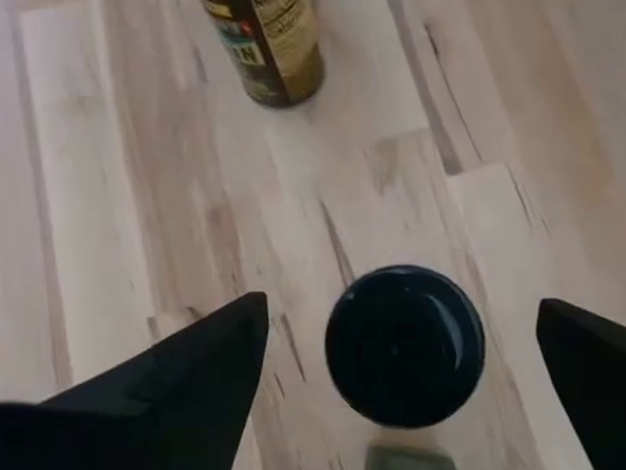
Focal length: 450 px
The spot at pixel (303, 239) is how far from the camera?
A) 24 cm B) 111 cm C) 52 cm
A) 24 cm
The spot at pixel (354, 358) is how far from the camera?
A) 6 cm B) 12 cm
B) 12 cm
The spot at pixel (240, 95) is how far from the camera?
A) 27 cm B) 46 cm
A) 27 cm
